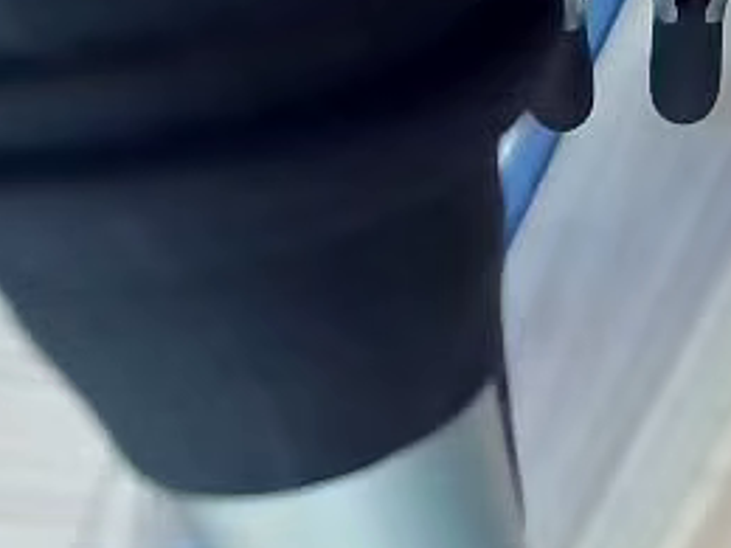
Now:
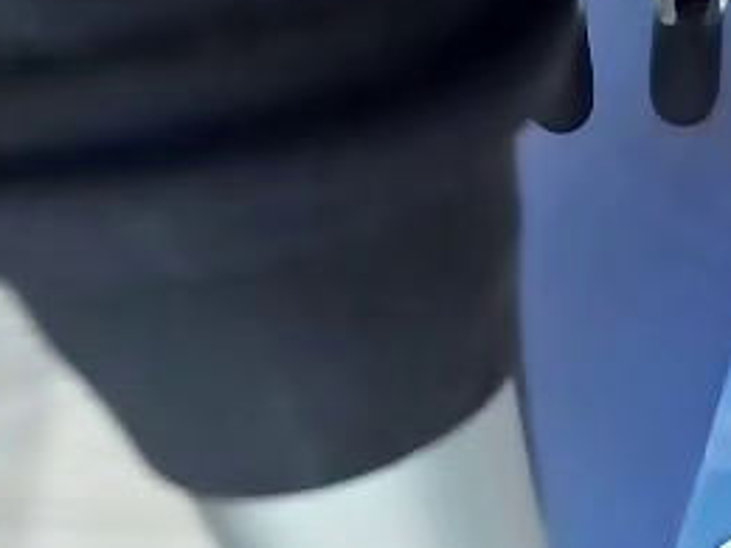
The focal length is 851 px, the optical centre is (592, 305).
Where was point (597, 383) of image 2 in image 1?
hidden
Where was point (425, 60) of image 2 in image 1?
on the gripper
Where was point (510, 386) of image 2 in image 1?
on the gripper
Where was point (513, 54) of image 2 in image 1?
on the gripper
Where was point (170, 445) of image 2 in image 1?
on the gripper
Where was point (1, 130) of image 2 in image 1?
on the gripper
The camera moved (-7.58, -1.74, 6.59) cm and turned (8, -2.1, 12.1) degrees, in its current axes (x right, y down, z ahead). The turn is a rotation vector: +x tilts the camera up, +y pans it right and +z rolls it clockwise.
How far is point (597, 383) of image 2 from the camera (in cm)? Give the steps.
Same point in image 1: hidden, so can't triangulate
Estimated depth ≈ 18.5 cm
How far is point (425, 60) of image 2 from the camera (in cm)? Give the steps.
Same point in image 1: it moves with the camera, so can't triangulate
Estimated depth ≈ 5.2 cm
